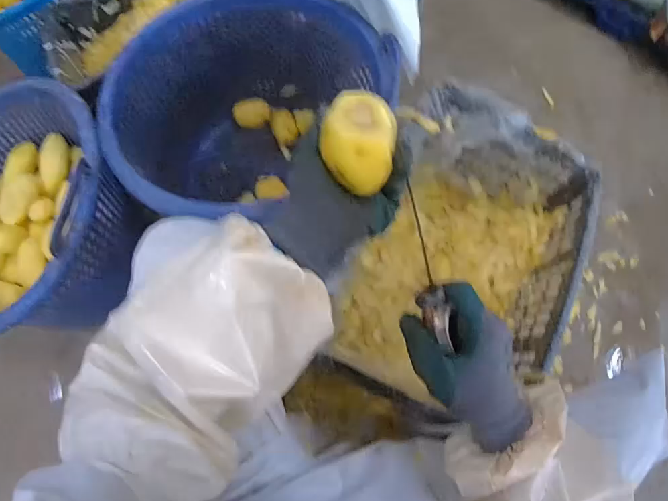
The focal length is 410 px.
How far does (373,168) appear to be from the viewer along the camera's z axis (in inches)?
12.40

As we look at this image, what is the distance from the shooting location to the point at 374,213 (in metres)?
0.356

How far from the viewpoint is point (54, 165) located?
2.100 ft

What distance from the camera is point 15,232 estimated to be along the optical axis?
0.578 metres

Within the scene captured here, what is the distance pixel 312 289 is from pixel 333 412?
0.443 meters

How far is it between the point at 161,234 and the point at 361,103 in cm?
22.3

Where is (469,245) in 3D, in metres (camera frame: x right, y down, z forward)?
(0.265, -0.005, 0.772)

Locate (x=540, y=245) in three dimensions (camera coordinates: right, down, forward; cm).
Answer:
(39.0, 0.0, 70.8)

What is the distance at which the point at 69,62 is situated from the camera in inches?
27.08

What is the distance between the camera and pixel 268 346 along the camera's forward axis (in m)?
0.321

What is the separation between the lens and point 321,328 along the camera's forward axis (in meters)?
0.319

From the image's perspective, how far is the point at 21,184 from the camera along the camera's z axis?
0.596 metres

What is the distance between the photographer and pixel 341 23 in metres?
0.613

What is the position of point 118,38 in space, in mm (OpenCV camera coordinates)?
(-533, -517, 816)

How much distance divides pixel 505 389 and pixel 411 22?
46.9cm
